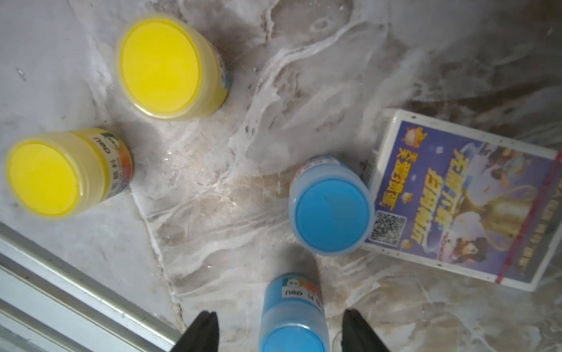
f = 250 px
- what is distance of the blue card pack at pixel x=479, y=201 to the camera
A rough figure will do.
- ~11 cm
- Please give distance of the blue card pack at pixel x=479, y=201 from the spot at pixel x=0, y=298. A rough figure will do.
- ~27 cm
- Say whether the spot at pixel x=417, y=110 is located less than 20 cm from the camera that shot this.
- Yep
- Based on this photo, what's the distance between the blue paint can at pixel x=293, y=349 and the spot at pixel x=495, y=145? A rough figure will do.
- ~12 cm
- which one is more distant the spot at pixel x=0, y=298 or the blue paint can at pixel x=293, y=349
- The spot at pixel x=0, y=298
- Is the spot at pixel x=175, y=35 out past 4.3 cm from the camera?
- Yep
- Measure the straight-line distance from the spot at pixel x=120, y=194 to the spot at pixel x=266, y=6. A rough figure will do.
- ~12 cm
